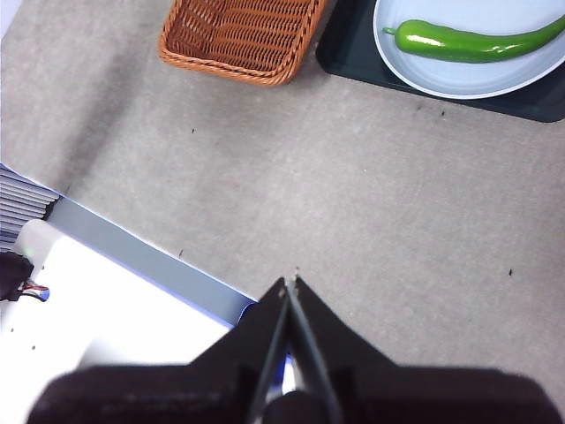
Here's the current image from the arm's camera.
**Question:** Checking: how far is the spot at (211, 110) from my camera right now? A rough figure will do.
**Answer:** 0.51 m

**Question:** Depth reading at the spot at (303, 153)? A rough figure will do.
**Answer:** 0.45 m

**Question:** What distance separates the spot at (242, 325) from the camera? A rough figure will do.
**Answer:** 0.10 m

